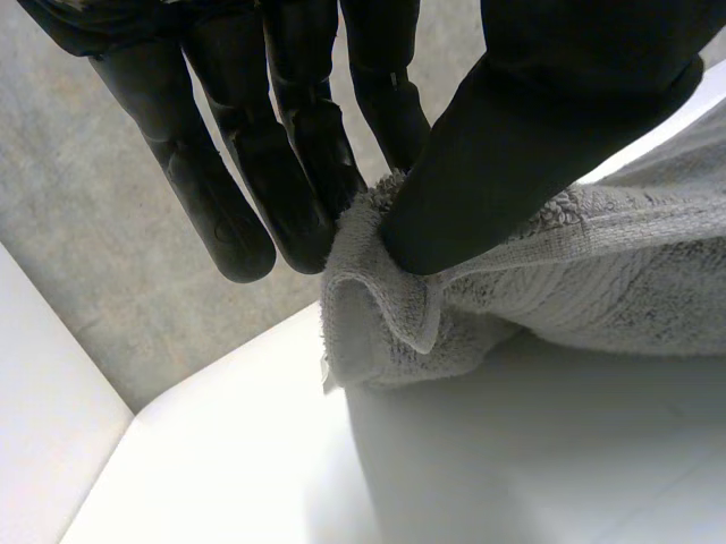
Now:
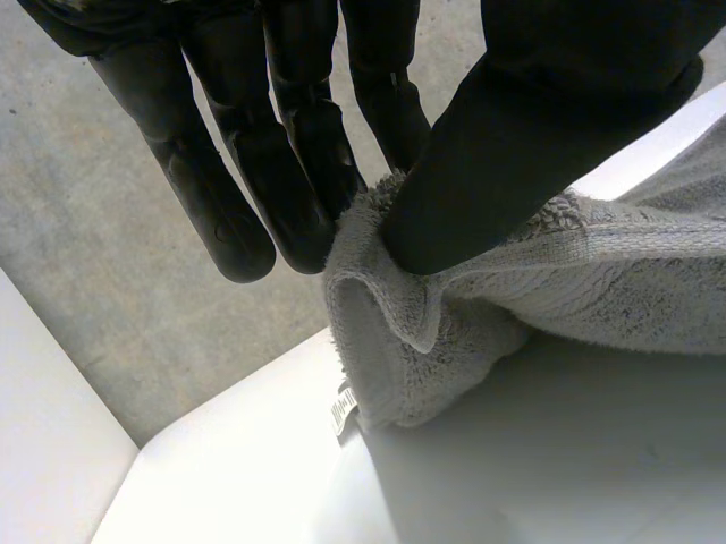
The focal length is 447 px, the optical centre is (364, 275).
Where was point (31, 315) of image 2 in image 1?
[21, 277]
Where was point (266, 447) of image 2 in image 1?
[261, 411]
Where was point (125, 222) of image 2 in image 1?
[118, 183]
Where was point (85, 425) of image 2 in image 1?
[78, 389]
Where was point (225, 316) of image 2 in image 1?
[221, 282]
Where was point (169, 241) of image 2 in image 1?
[164, 204]
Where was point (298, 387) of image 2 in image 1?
[296, 353]
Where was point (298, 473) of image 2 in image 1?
[294, 436]
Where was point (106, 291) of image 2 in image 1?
[98, 254]
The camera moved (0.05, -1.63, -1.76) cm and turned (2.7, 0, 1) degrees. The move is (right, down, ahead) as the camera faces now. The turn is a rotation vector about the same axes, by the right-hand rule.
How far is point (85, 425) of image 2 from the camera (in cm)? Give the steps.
In image 1: (78, 389)
Lens distortion: small
Without the rotation = (78, 389) rotated by (-2.7, 0, -1) degrees = (76, 417)
Shift in x = 76 − 85 = -9 px, too small to triangulate
Depth by eye ≈ 55.5 cm
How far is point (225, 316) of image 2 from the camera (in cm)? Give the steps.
In image 1: (221, 282)
Lens distortion: small
Without the rotation = (221, 282) rotated by (-2.7, 0, -1) degrees = (221, 306)
Shift in y = 306 − 316 = -10 px
Pixels from centre = 306 − 275 = 31 px
Depth = (focal length × move down − pixels from centre × move ahead) / shift = (447 × (-1.63) − 31 × (-1.76)) / (-10) = (-728.61 − (-54.56)) / (-10) = -674.05 / (-10) = 67.4 cm
